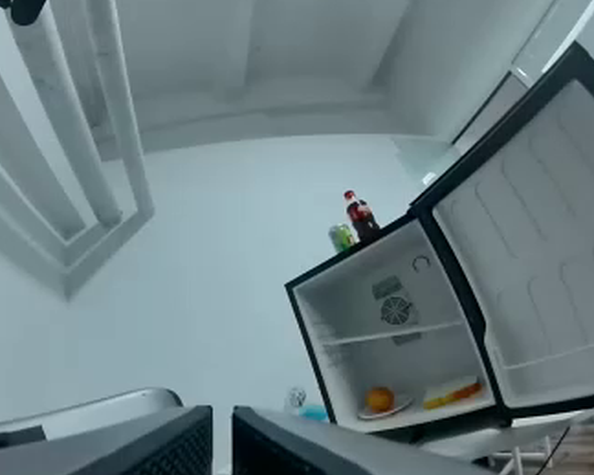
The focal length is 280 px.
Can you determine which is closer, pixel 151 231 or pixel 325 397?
pixel 325 397

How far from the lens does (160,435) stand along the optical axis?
0.06 meters

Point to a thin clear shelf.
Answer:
[409, 331]

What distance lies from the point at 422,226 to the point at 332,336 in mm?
405

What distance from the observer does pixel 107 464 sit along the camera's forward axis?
4.4 cm

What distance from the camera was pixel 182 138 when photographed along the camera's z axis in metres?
1.93

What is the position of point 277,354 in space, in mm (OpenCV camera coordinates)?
(-71, 517, 1158)

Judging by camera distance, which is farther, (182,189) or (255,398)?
(182,189)

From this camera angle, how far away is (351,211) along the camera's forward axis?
2.470 feet

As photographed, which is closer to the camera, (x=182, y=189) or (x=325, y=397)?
(x=325, y=397)

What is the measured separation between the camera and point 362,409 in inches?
27.43

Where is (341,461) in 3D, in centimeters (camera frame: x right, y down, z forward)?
(1.5, 5.8, 6.1)

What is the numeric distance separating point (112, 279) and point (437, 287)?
4.382 feet

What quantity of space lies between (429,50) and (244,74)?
5.504ft

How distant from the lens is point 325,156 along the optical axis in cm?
199.0

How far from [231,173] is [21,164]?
114.9cm

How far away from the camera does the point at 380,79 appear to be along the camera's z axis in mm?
2858

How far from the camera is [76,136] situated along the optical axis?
0.81 m
